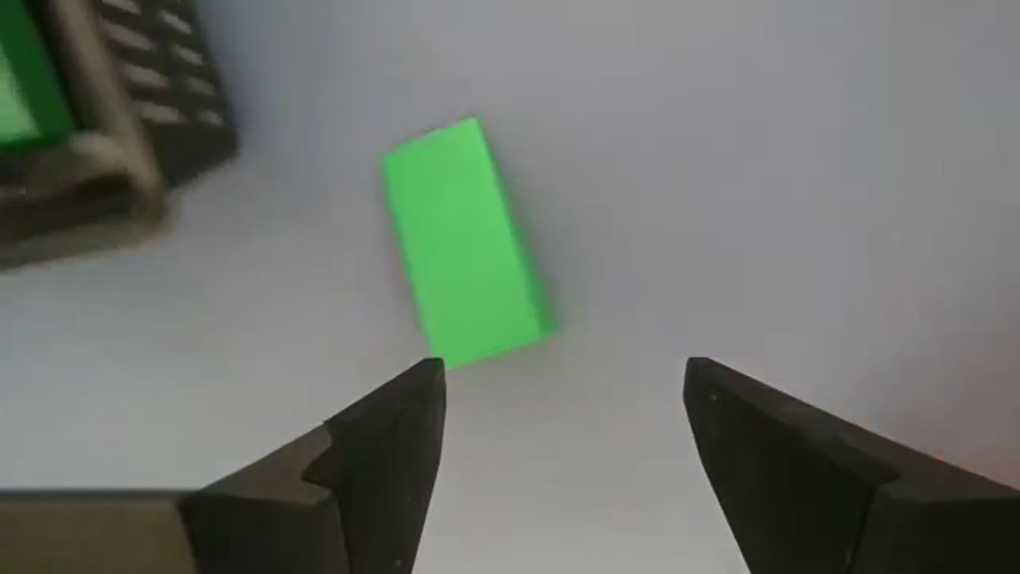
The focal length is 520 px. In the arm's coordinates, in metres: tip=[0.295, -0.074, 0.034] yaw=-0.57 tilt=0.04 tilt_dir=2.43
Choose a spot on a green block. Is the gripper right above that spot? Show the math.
Green block: pixel (483, 310)
Where the gripper would land: (553, 287)
Offset right in the image ≈ -0.020 m
Offset up in the image ≈ 0.000 m
Image right, in the arm's axes = (cos(yaw), sin(yaw)) = (cos(-0.57), sin(-0.57)) = (0.842, -0.540)
Image up, in the arm's axes = (-sin(yaw), cos(yaw)) = (0.540, 0.842)
Move = offset right × image right + offset up × image up = -0.020 × (0.842, -0.540) + 0.000 × (0.540, 0.842) = (-0.017, 0.011) m
Goal = tip + move = (0.295, -0.074) + (-0.017, 0.011) = (0.278, -0.063) m
Length of the move = √((-0.017)² + 0.011²) = 0.02025 m
Lined up (within 0.02 m)? 0.02025 ≥ 0.02, so no
